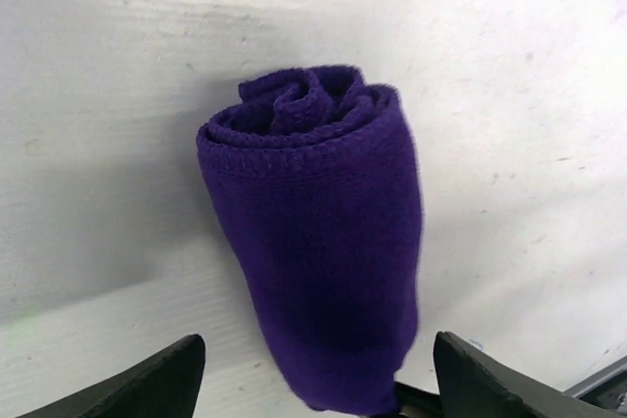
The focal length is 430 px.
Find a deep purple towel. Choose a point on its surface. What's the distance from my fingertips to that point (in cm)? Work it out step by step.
Where the fingertips would meet: pixel (320, 338), depth ≈ 14.8 cm
Deep purple towel: pixel (308, 164), depth ≈ 11.6 cm
Forward = object depth − fingertip depth = 11.6 − 14.8 = -3.2 cm
Right of the fingertips ≈ -0.1 cm
Down from the fingertips ≈ -5.2 cm
Distance = √(forward² + right² + down²) = √((-3.2)² + (-0.1)² + (-5.2)²) = 6.1 cm
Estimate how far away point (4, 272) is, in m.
0.143
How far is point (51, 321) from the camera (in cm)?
15.8
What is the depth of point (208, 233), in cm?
17.5
